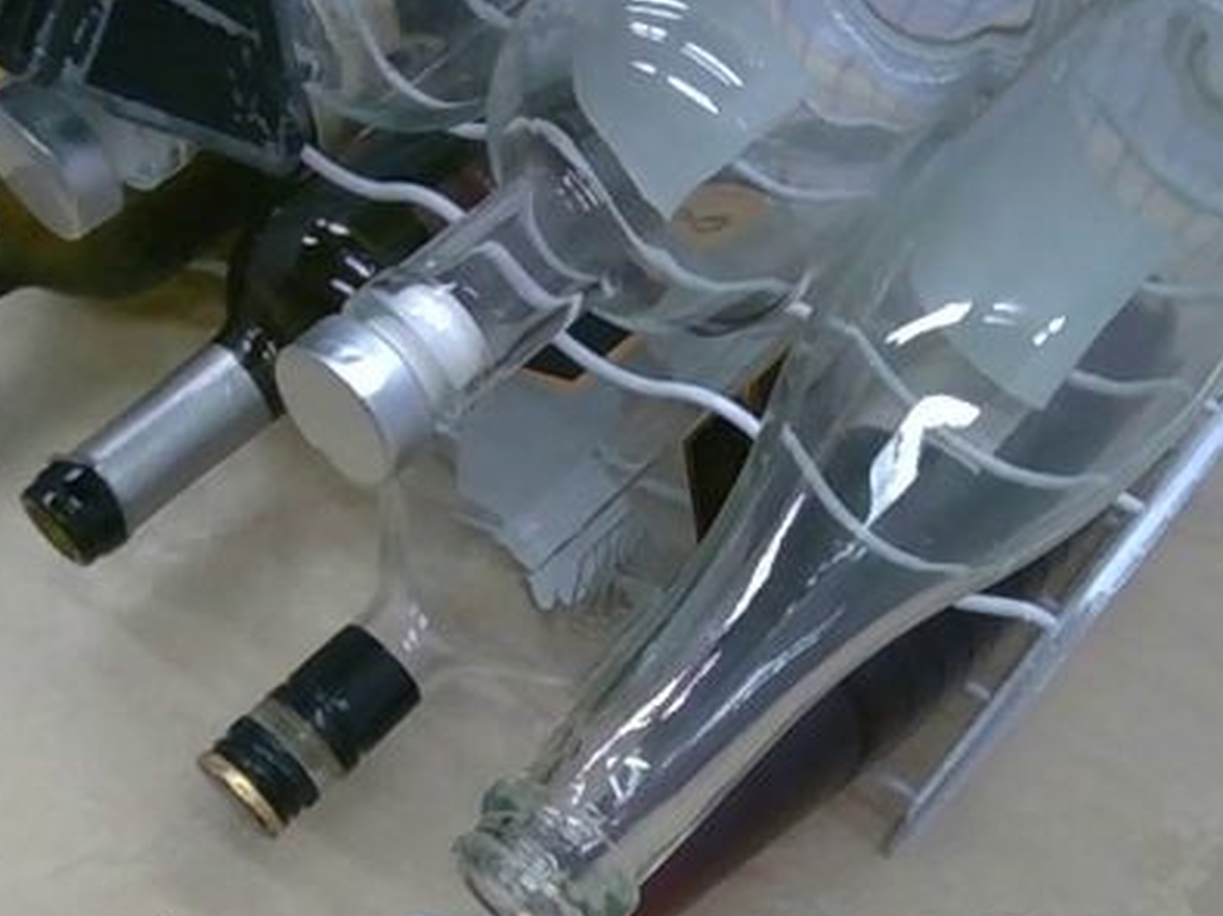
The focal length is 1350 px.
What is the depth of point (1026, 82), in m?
0.30
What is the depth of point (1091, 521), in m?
0.28
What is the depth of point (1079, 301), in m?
0.27
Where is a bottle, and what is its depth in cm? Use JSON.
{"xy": [1150, 181], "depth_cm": 28.9}
